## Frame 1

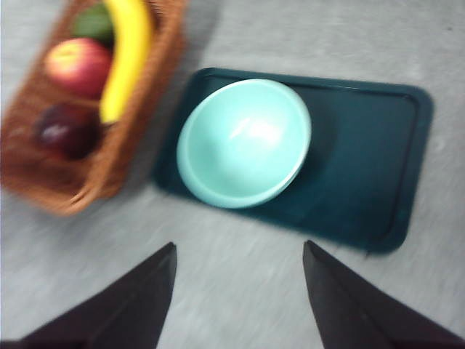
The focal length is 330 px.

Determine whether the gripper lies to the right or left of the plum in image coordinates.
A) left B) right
B

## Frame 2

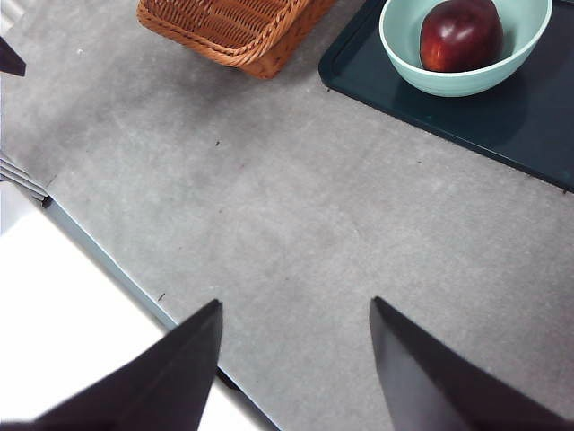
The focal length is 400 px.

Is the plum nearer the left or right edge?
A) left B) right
B

